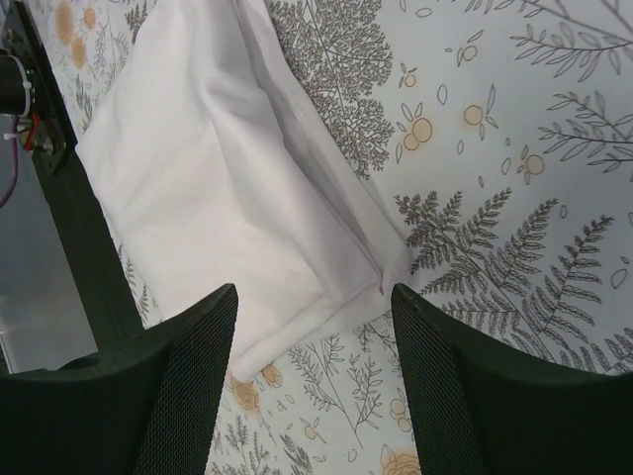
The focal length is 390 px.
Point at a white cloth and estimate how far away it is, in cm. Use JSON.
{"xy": [223, 182], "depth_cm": 23.6}
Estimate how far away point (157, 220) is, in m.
0.261
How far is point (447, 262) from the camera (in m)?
0.188
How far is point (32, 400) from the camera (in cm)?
4.6
